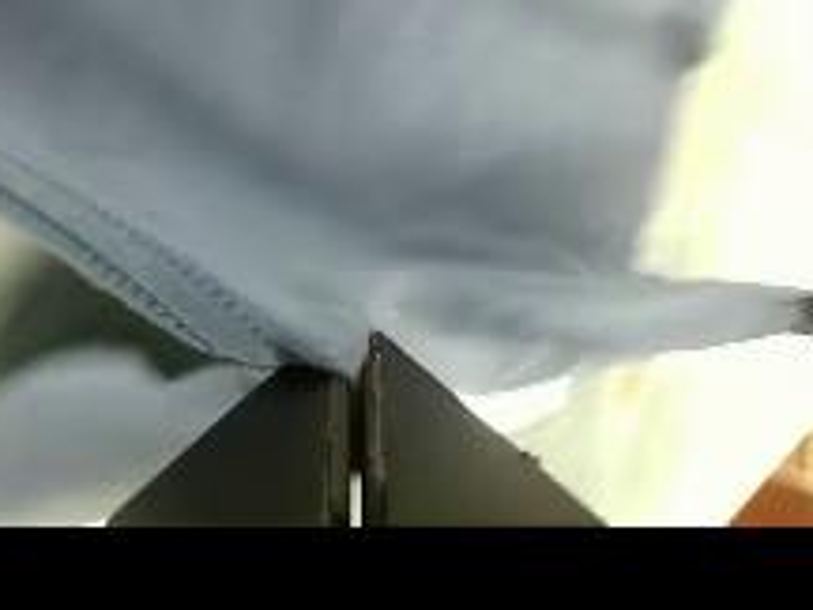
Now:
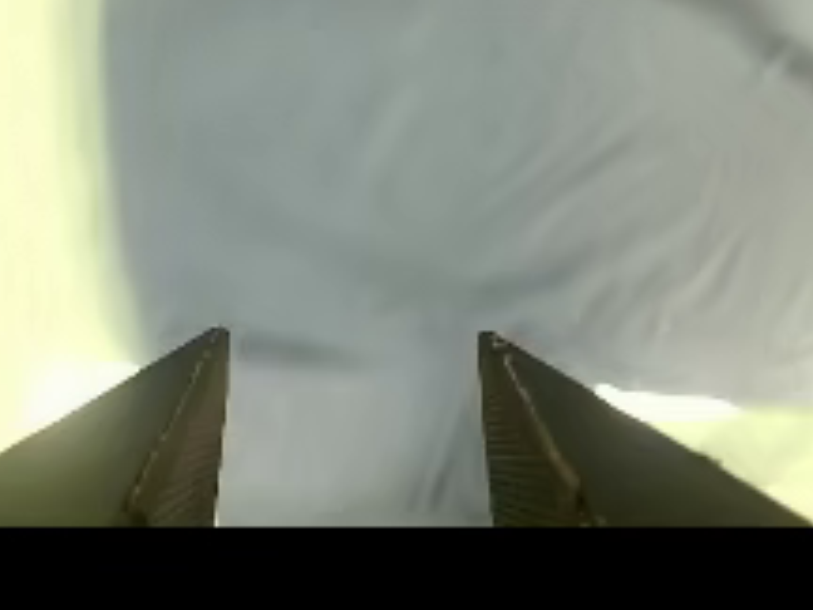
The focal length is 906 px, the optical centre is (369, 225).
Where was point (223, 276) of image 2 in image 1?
out of view
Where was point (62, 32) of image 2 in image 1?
out of view
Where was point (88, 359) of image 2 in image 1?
out of view
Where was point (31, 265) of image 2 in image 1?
out of view
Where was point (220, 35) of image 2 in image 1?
out of view
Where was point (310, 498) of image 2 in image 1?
out of view
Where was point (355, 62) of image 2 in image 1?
out of view
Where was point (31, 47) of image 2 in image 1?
out of view
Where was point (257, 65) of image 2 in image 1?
out of view
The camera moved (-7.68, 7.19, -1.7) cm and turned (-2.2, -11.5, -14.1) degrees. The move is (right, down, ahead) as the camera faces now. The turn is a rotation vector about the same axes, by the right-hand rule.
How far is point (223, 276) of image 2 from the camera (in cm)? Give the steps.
In image 1: out of view, so can't triangulate
Depth by eye: about 31.0 cm
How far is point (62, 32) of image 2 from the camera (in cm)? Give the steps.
In image 1: out of view, so can't triangulate
Depth by eye: about 24.9 cm
